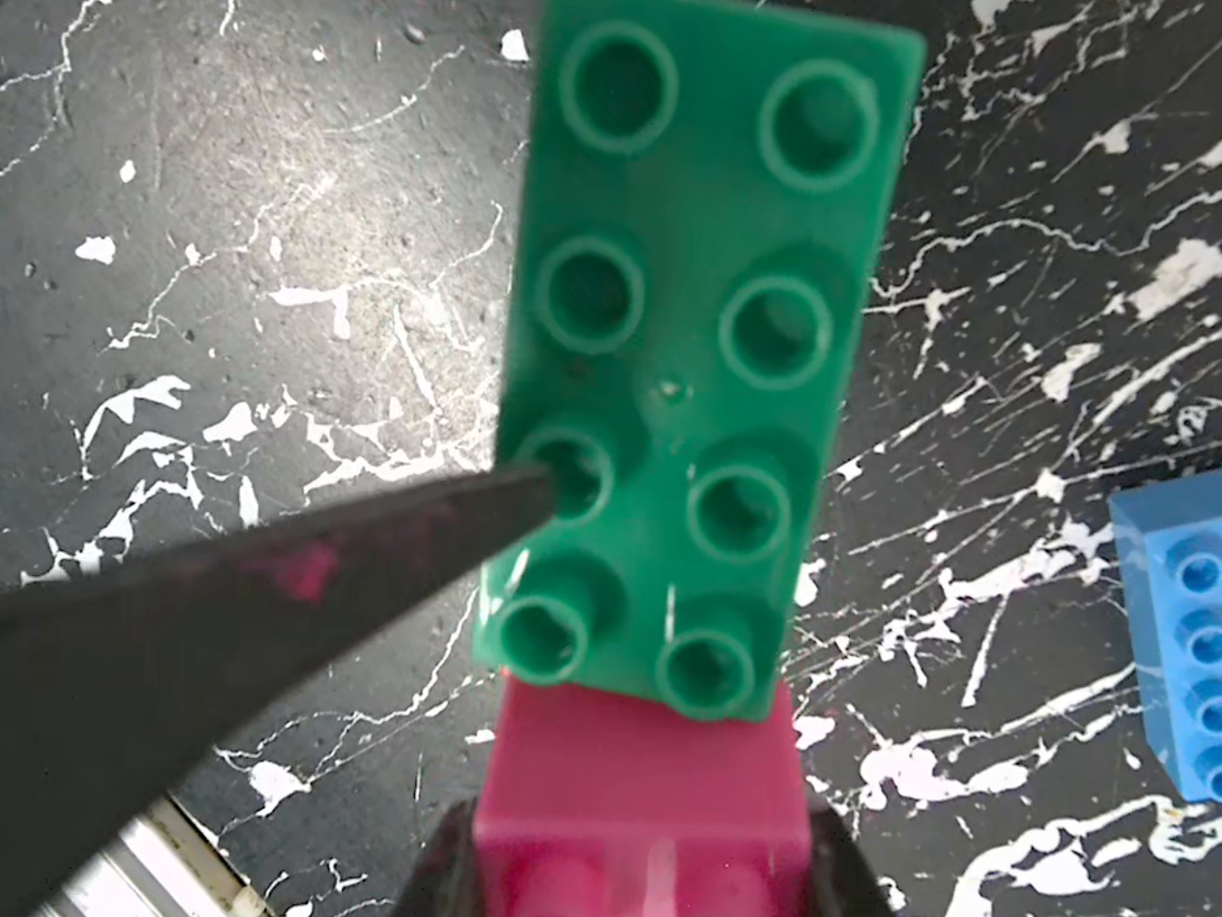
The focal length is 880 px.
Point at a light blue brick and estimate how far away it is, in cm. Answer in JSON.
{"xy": [1213, 538], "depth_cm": 18.0}
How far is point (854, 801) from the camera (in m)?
0.227
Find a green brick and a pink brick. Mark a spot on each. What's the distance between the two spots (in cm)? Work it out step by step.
Green brick: pixel (717, 119), depth ≈ 7.4 cm
Pink brick: pixel (639, 810), depth ≈ 8.2 cm
Difference in the image plane ≈ 5.9 cm
Depth difference = 8.2 - 7.4 = 0.8 cm
Distance = √(difference in the image plane² + depth difference²) = √(5.9² + 0.8²) = 6.0 cm
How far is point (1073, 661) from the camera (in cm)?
21.1
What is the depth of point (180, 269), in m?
0.205
